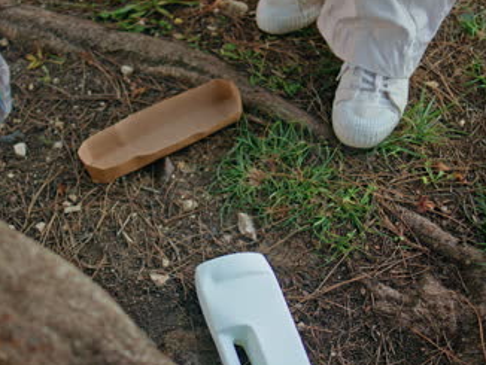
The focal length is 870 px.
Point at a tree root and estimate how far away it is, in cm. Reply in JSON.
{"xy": [140, 57], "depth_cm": 127.9}
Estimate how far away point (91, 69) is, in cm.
127.6
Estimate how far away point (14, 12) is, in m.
1.33
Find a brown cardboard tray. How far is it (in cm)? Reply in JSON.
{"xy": [160, 130], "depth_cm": 119.4}
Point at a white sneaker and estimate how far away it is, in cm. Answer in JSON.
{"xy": [367, 106], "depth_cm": 115.6}
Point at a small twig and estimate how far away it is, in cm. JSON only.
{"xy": [480, 337], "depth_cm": 101.1}
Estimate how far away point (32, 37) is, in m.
1.30
